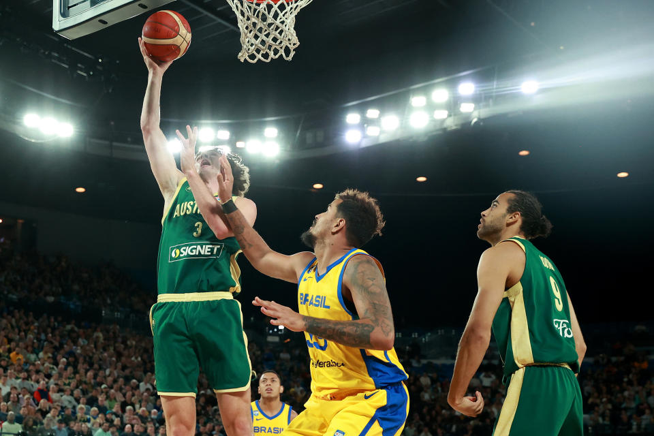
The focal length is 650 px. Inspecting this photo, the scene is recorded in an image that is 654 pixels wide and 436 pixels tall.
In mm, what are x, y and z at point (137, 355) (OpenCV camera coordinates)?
(-4515, 3294, 15641)

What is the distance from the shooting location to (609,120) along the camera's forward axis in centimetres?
1405

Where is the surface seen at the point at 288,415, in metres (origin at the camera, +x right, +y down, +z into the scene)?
(-0.42, 2.14, 7.11)

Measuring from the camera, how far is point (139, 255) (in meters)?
22.8

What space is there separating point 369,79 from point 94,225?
11.4 metres

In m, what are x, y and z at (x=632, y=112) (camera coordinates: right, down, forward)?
(6.32, -2.18, 13.55)

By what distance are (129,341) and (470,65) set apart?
34.7 ft

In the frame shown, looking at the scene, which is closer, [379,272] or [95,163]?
[379,272]

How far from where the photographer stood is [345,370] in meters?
3.44

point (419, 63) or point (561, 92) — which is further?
point (419, 63)

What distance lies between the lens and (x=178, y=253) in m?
4.18

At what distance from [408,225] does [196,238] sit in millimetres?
17182

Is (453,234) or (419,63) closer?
(419,63)

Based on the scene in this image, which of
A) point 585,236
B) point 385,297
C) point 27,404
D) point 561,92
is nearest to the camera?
point 385,297

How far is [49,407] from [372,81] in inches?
401

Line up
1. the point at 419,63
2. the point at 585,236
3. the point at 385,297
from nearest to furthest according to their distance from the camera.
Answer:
1. the point at 385,297
2. the point at 419,63
3. the point at 585,236

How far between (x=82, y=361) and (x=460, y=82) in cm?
984

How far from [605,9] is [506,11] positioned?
6.04 ft

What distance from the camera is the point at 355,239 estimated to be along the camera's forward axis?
3748 mm

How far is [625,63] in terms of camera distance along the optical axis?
12.4 meters

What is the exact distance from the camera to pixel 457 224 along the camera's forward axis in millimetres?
20766

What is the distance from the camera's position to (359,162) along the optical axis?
1662 centimetres

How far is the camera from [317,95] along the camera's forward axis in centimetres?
1669
